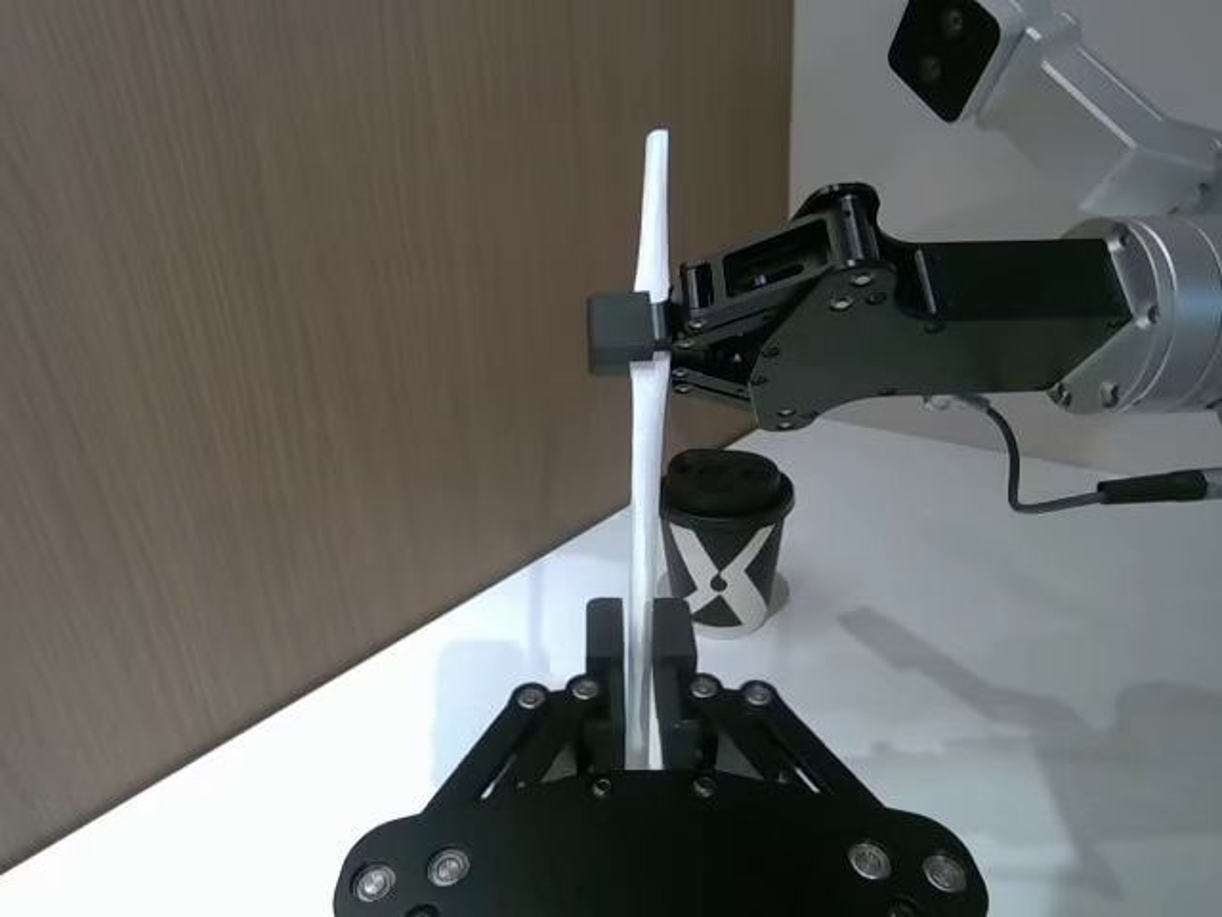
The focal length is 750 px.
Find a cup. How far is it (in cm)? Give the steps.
Location: (728, 554)
Edges: (727, 451), (727, 635)
Span in pixels = 635 - 451 = 184 px
Physical span ≈ 12.0 cm
Depth = focal length × physical span / span in pixels = 750 × 12.0 / 184 = 48.9 cm
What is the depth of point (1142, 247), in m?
0.198
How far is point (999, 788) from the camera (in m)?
0.374
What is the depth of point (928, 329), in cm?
19.9
